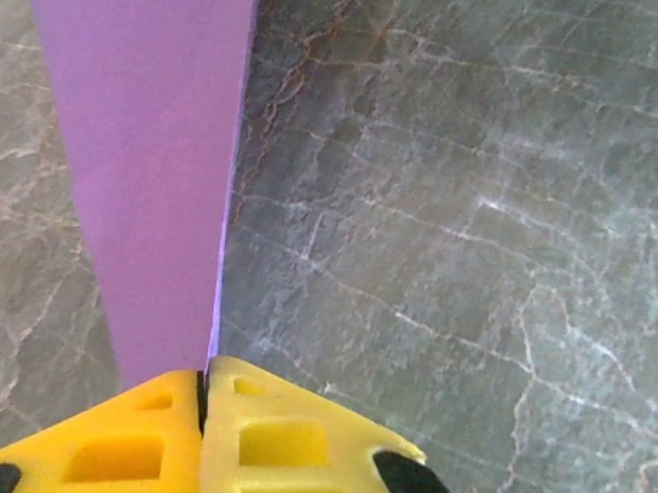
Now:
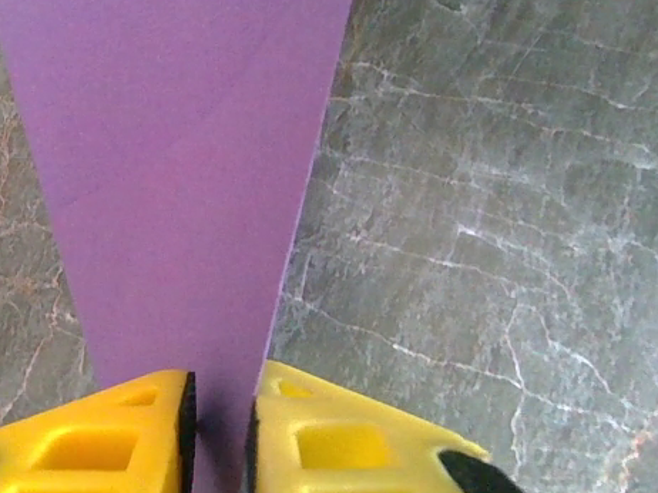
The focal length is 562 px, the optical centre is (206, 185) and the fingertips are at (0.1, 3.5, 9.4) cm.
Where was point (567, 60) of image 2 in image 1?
[625, 31]
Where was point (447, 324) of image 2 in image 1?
[456, 297]
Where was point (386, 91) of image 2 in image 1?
[419, 58]
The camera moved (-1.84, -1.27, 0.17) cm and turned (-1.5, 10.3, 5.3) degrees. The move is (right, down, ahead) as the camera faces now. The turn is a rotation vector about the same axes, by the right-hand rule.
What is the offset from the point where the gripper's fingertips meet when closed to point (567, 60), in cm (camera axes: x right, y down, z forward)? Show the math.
Same point in image 1: (625, 31)
Lens distortion: small
Without the rotation = (625, 31) rotated by (1.5, -10.3, -5.3) degrees = (473, 2)
Shift in x = 473 - 567 = -94 px
Pixels from centre = 473 - 206 = 267 px
Depth = (focal length * move right - pixels from centre * move ahead) / shift = (562 * (-1.84) - 267 * 0.17) / (-94) = (-1034.08 - 45.39) / (-94) = -1079.47 / (-94) = 11.5 cm
Right of the camera = (x - centre x) * depth / focal length = (567 - 206) * 11.5 / 562 = 7.4 cm
Down from the camera = (y - centre y) * depth / focal length = (60 - 185) * 11.5 / 562 = -2.6 cm
Offset = (right, down, depth) - fingertips = (7.4, -2.6, 11.5) - (0.1, 3.5, 9.4) = (7.3, -6.1, 2.1) cm
Between the fingers? no
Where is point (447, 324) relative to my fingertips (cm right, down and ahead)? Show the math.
Same point in image 1: (456, 297)
Lens distortion: small
Without the rotation = (456, 297) rotated by (1.5, -10.3, -5.3) degrees = (350, 258)
Shift in x = 350 - 447 = -97 px
Pixels from centre = 350 - 206 = 144 px
Depth = (focal length * move right - pixels from centre * move ahead) / shift = (562 * (-1.84) - 144 * 0.17) / (-97) = (-1034.08 - 24.48) / (-97) = -1058.56 / (-97) = 10.9 cm
Right of the camera = (x - centre x) * depth / focal length = (447 - 206) * 10.9 / 562 = 4.7 cm
Down from the camera = (y - centre y) * depth / focal length = (324 - 185) * 10.9 / 562 = 2.7 cm
Offset = (right, down, depth) - fingertips = (4.7, 2.7, 10.9) - (0.1, 3.5, 9.4) = (4.6, -0.8, 1.5) cm
Between the fingers? no
